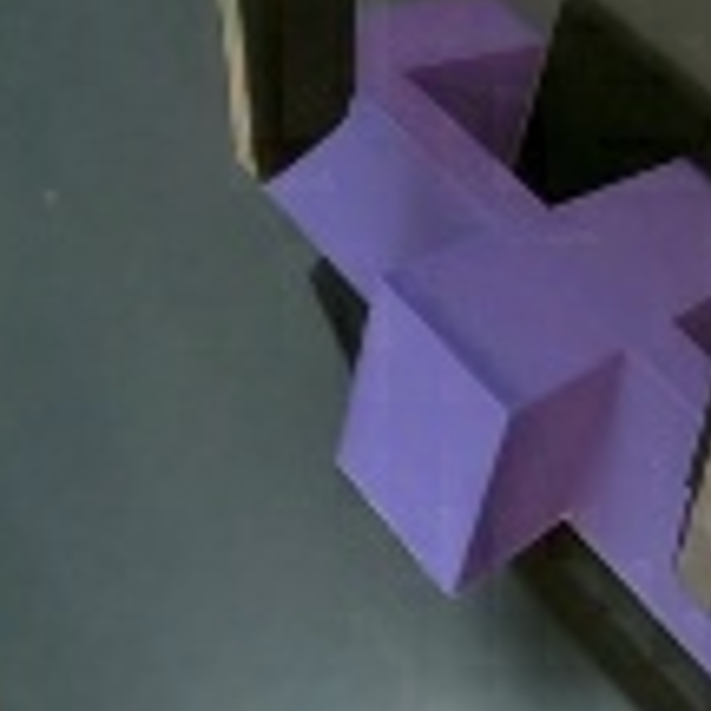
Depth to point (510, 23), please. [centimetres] 26.2
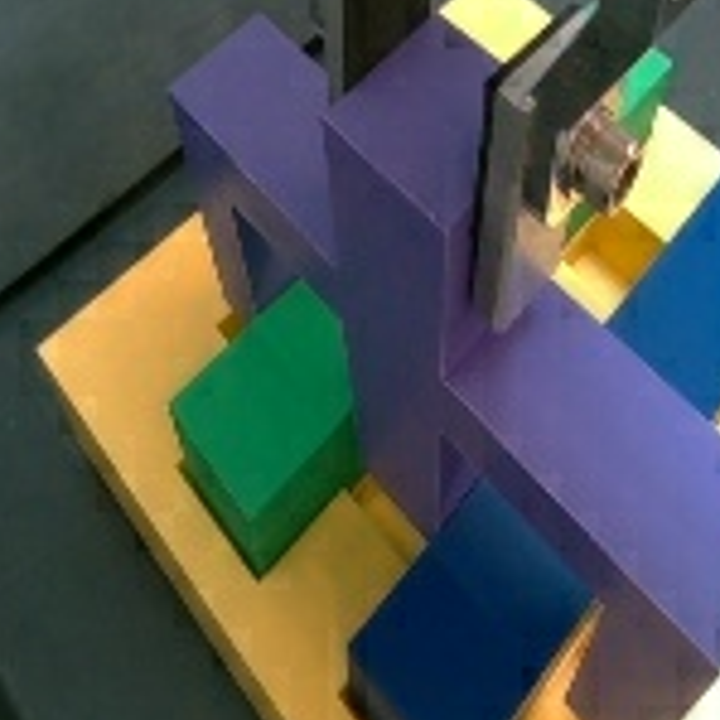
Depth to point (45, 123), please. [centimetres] 32.6
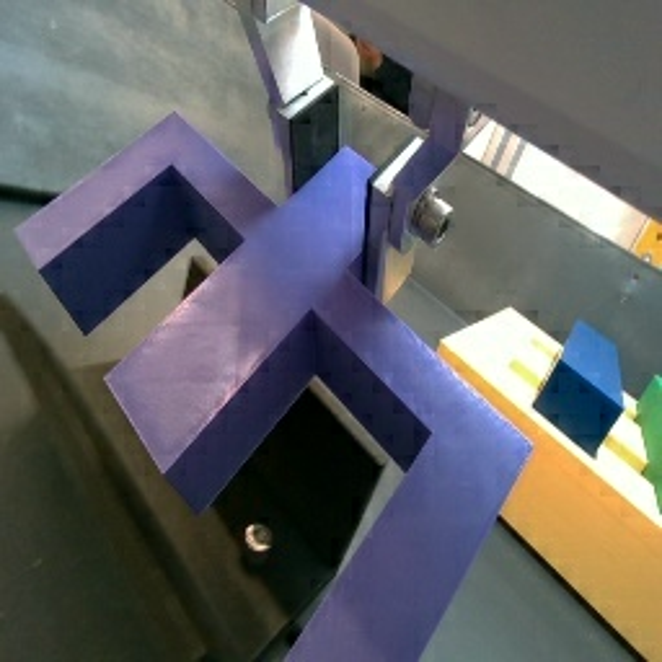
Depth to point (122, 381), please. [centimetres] 10.8
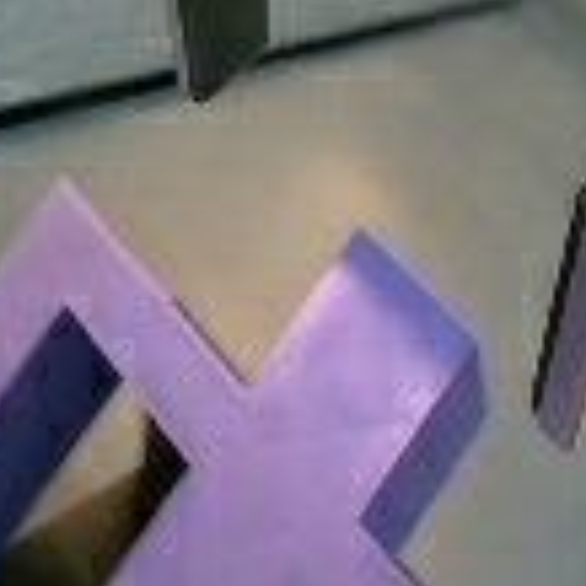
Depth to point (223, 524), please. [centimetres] 15.2
